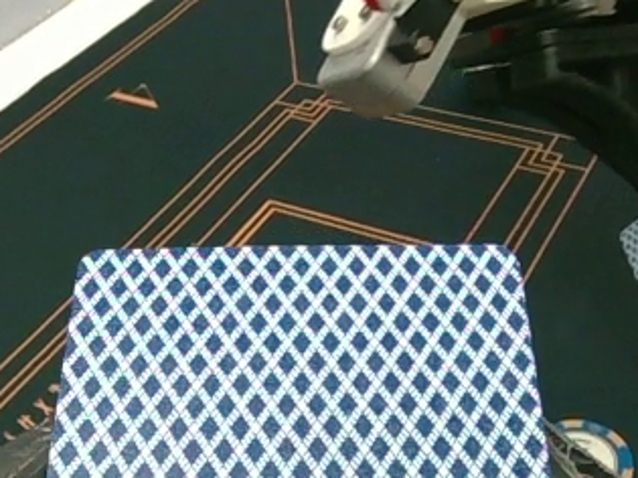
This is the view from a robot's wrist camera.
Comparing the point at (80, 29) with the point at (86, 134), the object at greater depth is the point at (80, 29).
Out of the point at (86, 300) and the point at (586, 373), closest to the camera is the point at (86, 300).
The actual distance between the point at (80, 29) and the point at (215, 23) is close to 11.6 cm.
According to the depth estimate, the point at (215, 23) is 71.9 cm from the camera.
